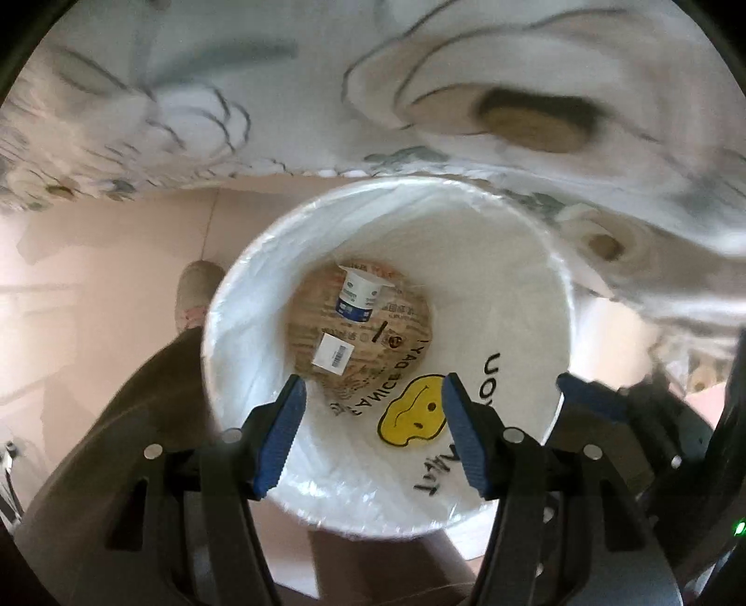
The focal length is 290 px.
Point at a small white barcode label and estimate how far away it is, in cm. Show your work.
Location: (332, 353)
Endpoints: (317, 347), (348, 361)
Apparent size = sqrt((348 - 317)**2 + (361 - 347)**2) = 34 px
Actual size ~ 4.6 cm
Depth = focal length * actual size / apparent size = 290 * 4.6 / 34 = 39.2 cm
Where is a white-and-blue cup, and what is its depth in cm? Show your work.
Location: (359, 296)
Endpoints: (349, 319), (370, 273)
Apparent size = sqrt((370 - 349)**2 + (319 - 273)**2) = 51 px
Actual size ~ 7.2 cm
Depth = focal length * actual size / apparent size = 290 * 7.2 / 51 = 40.9 cm
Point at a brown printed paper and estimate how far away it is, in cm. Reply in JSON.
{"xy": [406, 327], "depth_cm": 41.4}
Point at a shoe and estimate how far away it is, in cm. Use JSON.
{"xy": [196, 294], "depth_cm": 32.9}
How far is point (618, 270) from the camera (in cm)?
14.9
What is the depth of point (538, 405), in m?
0.196
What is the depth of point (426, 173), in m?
0.143
